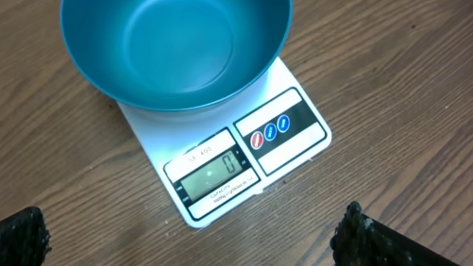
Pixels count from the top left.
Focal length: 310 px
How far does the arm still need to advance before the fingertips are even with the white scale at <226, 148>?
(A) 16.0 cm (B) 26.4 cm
(A)
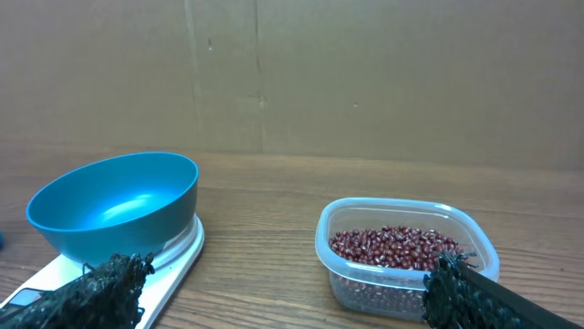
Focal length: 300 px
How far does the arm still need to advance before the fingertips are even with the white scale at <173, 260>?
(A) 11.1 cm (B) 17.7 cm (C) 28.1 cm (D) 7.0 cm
(B)
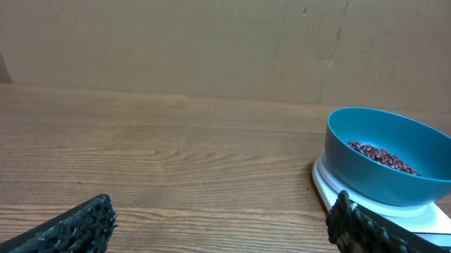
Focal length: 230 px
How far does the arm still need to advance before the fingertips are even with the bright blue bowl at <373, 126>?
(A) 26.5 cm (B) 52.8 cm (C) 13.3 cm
(A)
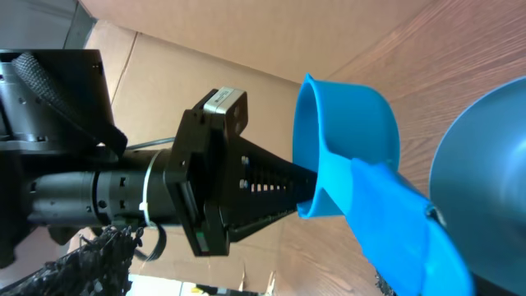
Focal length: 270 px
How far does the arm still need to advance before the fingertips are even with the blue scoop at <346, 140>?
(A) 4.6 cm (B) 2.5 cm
(A)
